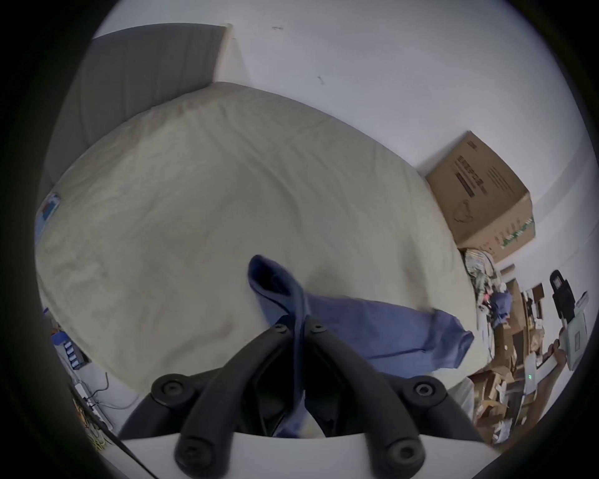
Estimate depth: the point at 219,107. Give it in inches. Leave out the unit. 18.8
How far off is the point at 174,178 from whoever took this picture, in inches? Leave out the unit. 10.8
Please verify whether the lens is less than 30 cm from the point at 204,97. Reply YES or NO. NO
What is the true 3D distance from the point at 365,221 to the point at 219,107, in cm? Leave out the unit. 63.3
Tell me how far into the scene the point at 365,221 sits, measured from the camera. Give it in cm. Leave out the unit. 41.2
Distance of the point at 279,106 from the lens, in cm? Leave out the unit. 63.7
